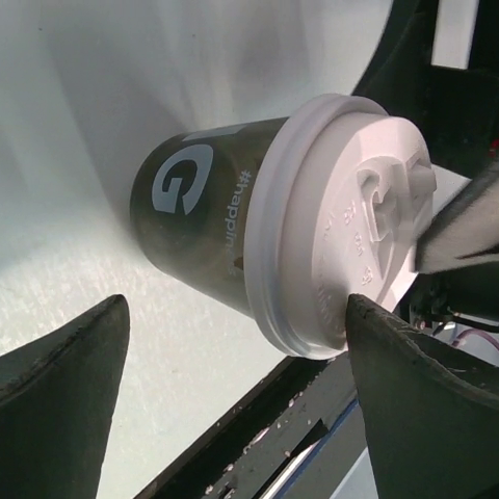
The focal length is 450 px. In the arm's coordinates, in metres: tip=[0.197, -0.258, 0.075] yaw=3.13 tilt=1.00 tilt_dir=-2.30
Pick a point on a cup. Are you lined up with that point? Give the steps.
Cup: at (209, 213)
Spot straight below the gripper: (235, 304)
Error right in the picture ≈ -0.002 m
Error up in the picture ≈ 0.030 m
Picture right, in the arm's axes = (cos(yaw), sin(yaw)) = (cos(3.13), sin(3.13)) = (-1.000, 0.012)
Picture up, in the arm's axes = (-sin(yaw), cos(yaw)) = (-0.012, -1.000)
Move = error right · picture right + error up · picture up = -0.002 · (-1.000, 0.012) + 0.030 · (-0.012, -1.000) = (0.002, -0.030) m
Target = tip + move = (0.197, -0.258) + (0.002, -0.030) = (0.199, -0.288) m
Length of the move = √(0.002² + (-0.030)²) = 0.030 m
Lined up (within 0.02 m)? 0.030 ≥ 0.02, so no
